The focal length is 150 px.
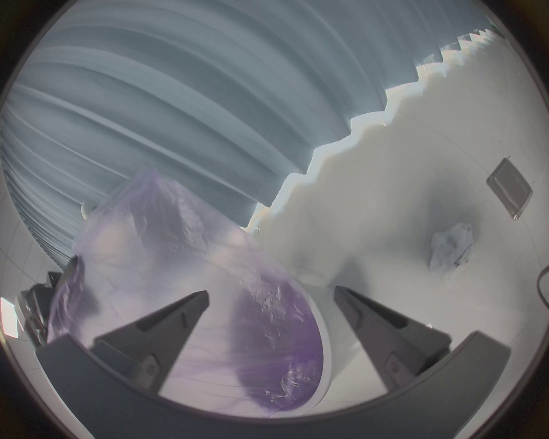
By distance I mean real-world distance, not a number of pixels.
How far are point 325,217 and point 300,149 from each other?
0.281 meters

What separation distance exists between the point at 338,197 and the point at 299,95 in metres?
0.341

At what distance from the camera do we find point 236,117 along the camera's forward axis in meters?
0.370

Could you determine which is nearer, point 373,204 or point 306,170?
point 373,204

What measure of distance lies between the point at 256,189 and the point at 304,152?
0.808ft

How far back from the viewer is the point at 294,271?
1.551 feet

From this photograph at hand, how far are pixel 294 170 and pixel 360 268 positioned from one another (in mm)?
427

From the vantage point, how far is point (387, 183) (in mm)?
338

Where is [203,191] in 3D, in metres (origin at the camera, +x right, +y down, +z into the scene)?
(-0.304, -0.126, 0.599)

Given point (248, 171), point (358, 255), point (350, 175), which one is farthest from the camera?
point (248, 171)

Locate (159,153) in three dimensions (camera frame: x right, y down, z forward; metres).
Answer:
(-0.435, -0.253, 0.450)

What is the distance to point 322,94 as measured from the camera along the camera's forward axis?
13.61 inches

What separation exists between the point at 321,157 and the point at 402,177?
336mm

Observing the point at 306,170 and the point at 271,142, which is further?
the point at 306,170

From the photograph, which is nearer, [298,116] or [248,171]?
[298,116]

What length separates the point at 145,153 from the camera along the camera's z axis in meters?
0.420

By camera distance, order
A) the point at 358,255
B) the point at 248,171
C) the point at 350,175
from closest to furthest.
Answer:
1. the point at 358,255
2. the point at 350,175
3. the point at 248,171

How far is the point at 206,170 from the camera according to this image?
47.9 centimetres

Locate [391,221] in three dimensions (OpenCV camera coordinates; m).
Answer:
(0.286, 0.004, 0.303)

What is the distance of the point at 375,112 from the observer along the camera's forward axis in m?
0.388

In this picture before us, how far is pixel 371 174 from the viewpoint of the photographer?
1.251 feet

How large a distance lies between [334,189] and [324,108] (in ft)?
0.877

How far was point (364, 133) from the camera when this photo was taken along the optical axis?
442 millimetres
